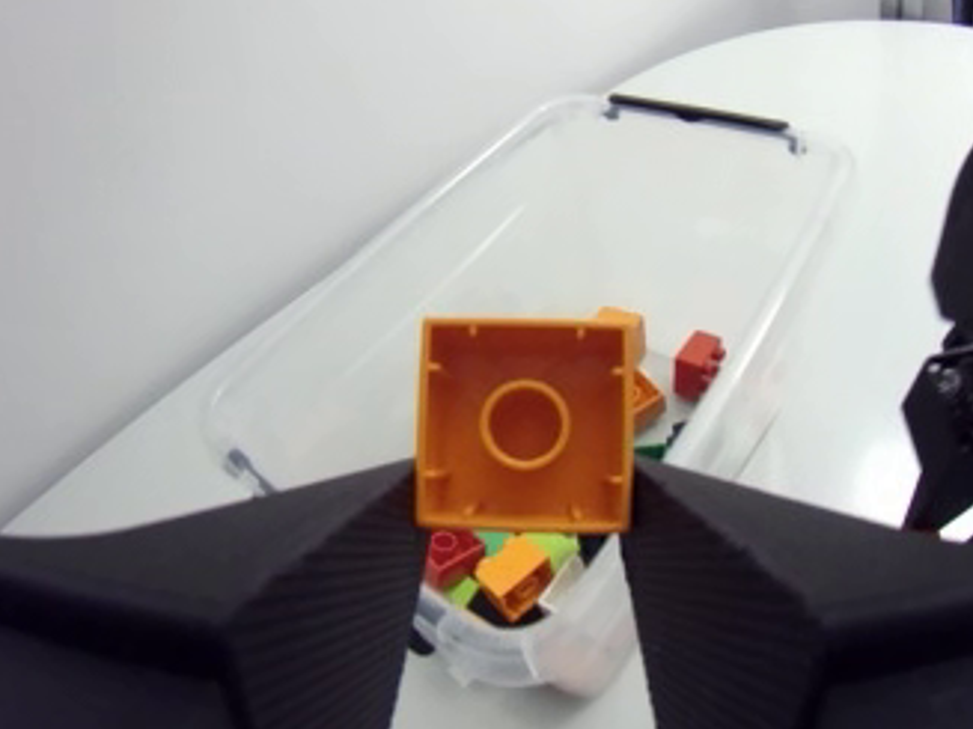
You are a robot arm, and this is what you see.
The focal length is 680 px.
Looking at the orange duplo brick at (528, 382), how wide is it?
Answer: 1.2 in
Estimate how far from the lens the orange duplo brick at (528, 382) is.
Answer: 3.9 in
